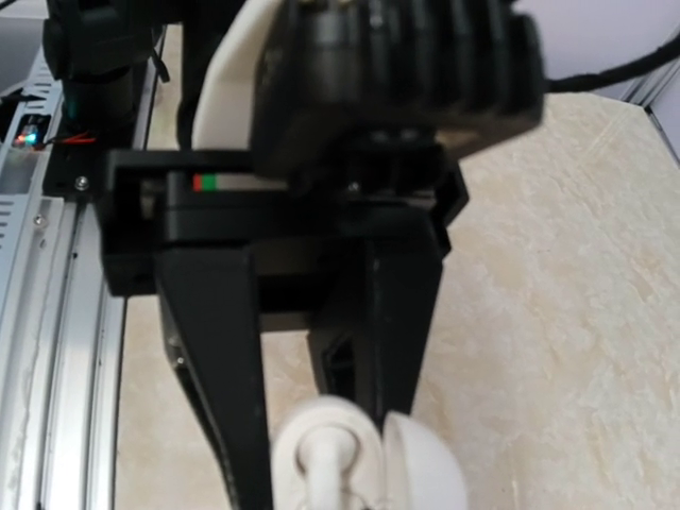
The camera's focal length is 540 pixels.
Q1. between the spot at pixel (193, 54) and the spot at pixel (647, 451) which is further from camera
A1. spot at pixel (647, 451)

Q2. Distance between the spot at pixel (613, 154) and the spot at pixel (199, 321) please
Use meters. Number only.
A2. 0.702

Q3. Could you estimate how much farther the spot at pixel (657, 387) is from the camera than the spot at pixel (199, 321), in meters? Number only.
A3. 0.356

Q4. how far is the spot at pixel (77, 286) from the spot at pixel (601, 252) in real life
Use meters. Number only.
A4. 0.513

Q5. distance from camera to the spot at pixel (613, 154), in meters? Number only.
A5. 0.670

